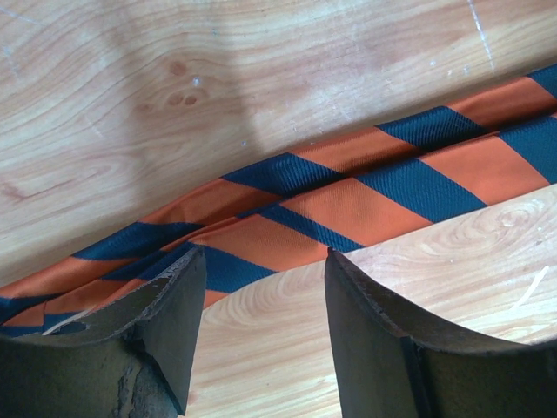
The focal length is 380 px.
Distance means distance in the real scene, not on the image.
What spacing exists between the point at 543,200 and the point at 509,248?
0.029 m

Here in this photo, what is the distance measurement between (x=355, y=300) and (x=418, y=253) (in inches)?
4.12

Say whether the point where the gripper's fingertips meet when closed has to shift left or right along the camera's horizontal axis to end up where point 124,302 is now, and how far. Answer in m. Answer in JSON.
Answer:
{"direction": "left", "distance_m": 0.032}

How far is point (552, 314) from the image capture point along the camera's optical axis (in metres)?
0.232

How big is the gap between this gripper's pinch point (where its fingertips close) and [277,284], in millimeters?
38

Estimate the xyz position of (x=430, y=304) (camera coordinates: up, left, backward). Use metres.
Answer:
(-0.053, -0.084, -0.209)

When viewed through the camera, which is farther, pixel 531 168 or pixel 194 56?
pixel 531 168

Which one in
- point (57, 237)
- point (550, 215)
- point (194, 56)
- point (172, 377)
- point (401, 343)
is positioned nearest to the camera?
point (401, 343)

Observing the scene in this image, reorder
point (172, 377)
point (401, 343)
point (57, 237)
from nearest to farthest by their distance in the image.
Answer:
point (401, 343) → point (172, 377) → point (57, 237)

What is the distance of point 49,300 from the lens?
15.5 cm

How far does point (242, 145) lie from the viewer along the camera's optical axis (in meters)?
0.146

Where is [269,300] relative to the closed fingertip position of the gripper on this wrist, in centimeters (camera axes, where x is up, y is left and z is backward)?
(-2.7, -0.1, -3.8)

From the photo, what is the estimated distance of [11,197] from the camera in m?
0.139

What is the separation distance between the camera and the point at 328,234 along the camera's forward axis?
16.0 cm

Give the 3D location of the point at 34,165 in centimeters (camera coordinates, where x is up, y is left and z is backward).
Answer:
(1.6, 8.9, -13.5)

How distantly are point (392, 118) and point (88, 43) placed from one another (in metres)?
0.113

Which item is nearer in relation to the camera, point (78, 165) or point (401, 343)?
point (401, 343)

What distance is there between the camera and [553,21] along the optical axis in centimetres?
14.3

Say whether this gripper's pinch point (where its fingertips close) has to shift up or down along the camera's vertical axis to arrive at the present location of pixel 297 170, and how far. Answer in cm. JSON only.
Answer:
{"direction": "up", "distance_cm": 3.4}

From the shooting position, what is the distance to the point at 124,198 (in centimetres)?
14.7

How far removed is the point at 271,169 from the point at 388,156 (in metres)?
0.048

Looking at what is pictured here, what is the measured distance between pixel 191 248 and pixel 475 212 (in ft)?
0.439

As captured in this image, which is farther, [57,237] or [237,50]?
[57,237]

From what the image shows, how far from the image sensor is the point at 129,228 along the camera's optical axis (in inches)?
5.91

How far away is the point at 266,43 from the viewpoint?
0.129 meters

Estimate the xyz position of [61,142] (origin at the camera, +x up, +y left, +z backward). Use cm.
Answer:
(2.4, 7.8, -13.3)

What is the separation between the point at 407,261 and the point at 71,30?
0.561ft
